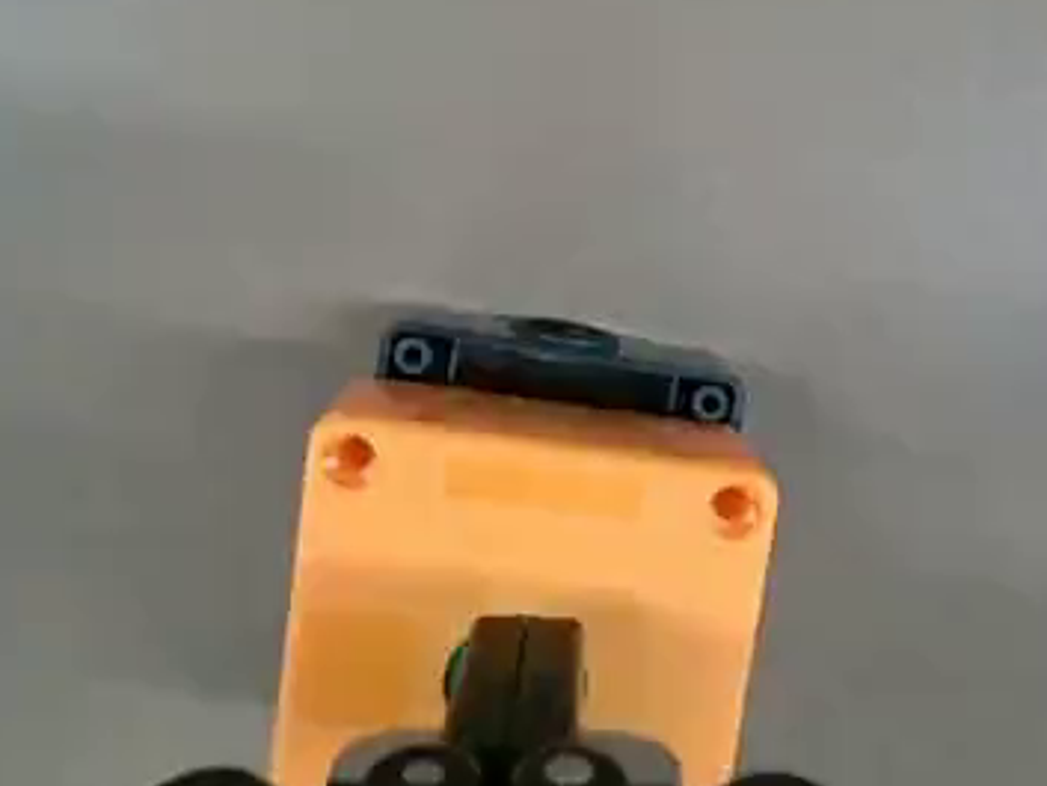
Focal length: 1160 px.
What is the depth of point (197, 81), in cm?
23.7
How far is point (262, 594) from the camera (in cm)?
24.8
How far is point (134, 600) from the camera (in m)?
0.247
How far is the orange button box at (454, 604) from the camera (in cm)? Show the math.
True size ~ 6.9 cm
Edges: (292, 586), (755, 639)
Apparent size = sqrt((755 - 292)**2 + (639 - 586)**2) = 466 px
Distance from the camera = focal length * true size / apparent size = 1160 * 6.9 / 466 = 17.2 cm
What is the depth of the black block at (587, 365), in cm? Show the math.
True size ~ 6.7 cm
Edges: (386, 337), (736, 386)
Apparent size = sqrt((736 - 386)**2 + (386 - 337)**2) = 353 px
Distance from the camera = focal length * true size / apparent size = 1160 * 6.7 / 353 = 22.0 cm
